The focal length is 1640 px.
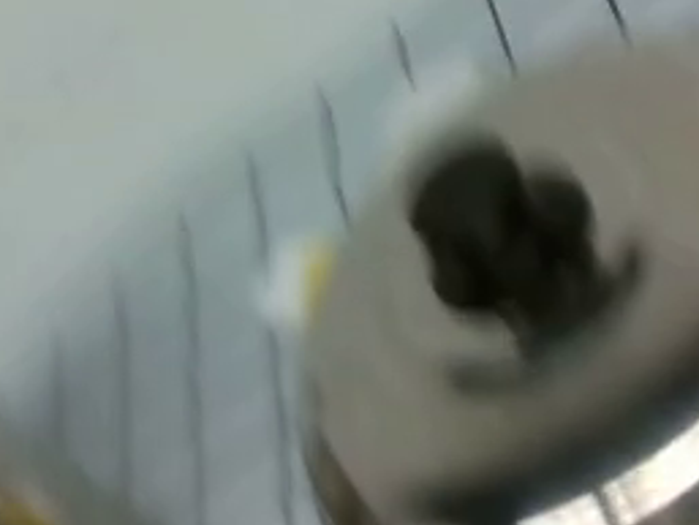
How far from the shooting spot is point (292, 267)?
0.700 metres

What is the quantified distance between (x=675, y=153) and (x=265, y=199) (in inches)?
12.45

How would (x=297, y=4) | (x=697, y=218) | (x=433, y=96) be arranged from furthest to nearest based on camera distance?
(x=297, y=4)
(x=433, y=96)
(x=697, y=218)

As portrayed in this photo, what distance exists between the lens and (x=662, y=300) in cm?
49.5

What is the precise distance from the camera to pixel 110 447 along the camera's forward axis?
0.778 meters

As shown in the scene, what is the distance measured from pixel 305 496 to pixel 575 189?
192 millimetres

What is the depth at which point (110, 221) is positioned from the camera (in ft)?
2.850

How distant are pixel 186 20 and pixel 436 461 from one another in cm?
35.7

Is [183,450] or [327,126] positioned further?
[327,126]

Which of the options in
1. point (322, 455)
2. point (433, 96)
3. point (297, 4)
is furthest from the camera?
point (297, 4)

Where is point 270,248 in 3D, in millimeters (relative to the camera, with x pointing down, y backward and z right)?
(-6, -778, -37)

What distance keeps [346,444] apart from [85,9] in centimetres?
33.0

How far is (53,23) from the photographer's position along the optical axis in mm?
792

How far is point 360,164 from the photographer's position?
76.6cm

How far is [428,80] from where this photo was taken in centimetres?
71.3

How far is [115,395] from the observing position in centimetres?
80.4

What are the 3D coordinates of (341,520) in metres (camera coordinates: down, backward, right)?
(0.087, -0.556, -0.003)

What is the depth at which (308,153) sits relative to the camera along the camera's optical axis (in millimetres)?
805

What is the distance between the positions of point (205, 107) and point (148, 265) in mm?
89

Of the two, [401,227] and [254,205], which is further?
[254,205]

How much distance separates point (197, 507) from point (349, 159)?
0.182m

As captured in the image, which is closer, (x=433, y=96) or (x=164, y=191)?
(x=433, y=96)

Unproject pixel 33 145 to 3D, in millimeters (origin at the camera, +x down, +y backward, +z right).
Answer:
(-60, -831, -161)
